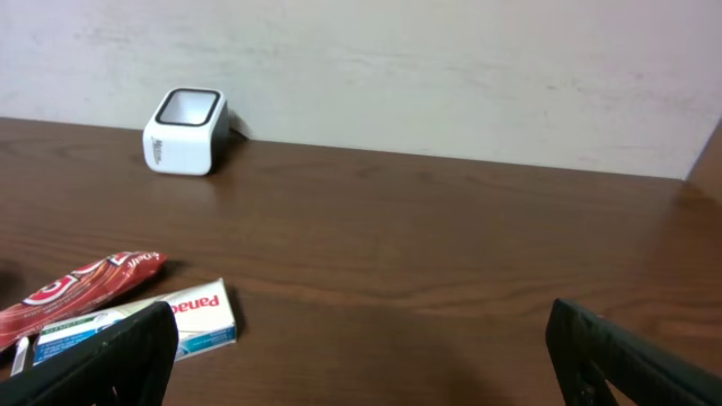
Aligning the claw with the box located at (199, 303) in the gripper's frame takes 4.6 inches left and 4.3 inches down.
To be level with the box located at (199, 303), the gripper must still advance 5.5 inches.
